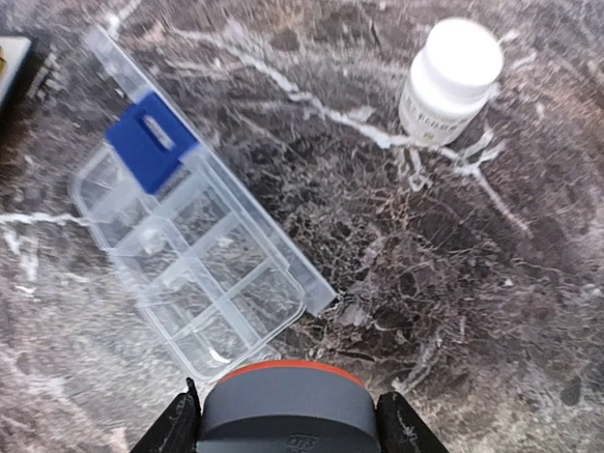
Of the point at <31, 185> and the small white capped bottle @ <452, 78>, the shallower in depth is the small white capped bottle @ <452, 78>.
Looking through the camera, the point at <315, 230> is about 163 mm away.
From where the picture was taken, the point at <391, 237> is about 160 mm away.
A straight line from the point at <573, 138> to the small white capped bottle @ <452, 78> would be 113 mm long.
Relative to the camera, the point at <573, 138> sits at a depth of 155 mm.
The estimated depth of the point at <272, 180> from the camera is 168 mm.
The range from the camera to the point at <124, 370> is 164 mm.
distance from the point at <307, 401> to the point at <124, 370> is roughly 136 mm
